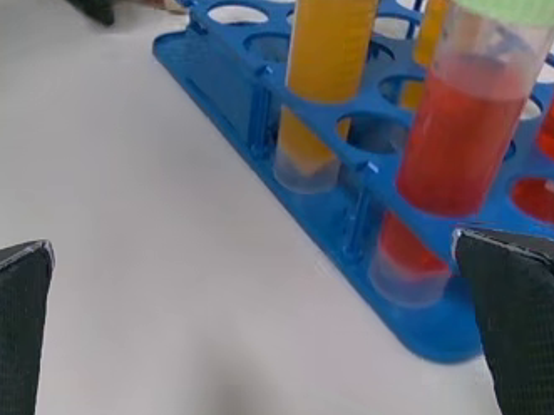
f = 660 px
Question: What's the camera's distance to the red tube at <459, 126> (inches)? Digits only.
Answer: 8

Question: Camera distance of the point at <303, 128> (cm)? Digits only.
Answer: 26

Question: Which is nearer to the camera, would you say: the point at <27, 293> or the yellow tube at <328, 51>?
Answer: point at <27, 293>

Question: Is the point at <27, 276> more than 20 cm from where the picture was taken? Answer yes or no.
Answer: No

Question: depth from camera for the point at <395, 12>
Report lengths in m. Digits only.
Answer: 0.32

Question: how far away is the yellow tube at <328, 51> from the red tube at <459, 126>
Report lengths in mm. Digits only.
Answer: 66

